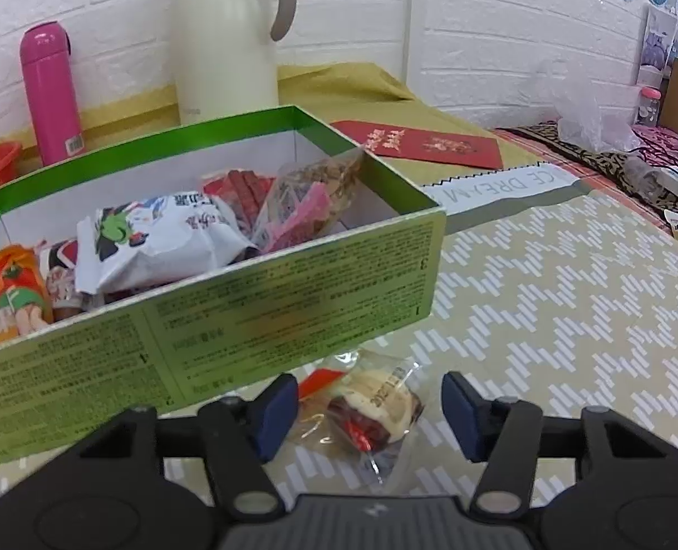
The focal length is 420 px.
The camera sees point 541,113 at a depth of 33.3 inches.
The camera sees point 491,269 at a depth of 10.3 inches.
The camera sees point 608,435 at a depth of 3.0 inches.
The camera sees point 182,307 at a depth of 6.0 inches.
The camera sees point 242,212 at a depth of 10.3 inches.
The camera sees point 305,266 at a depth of 6.6 inches.
